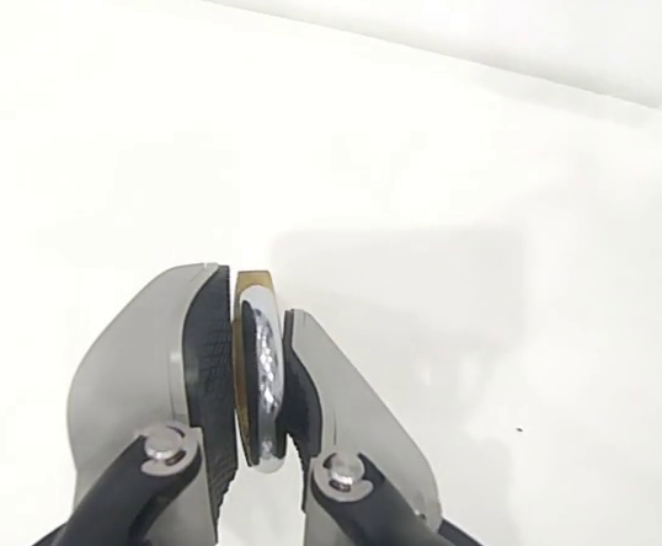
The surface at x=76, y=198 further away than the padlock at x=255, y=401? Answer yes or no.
yes

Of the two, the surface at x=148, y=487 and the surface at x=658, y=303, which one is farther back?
the surface at x=658, y=303

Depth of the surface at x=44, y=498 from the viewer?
17.1 centimetres

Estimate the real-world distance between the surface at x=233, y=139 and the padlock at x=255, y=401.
9.7 centimetres

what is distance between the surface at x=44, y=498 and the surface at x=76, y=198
9.5 centimetres

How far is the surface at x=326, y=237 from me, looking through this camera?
17.1 centimetres

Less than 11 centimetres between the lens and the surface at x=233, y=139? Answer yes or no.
no

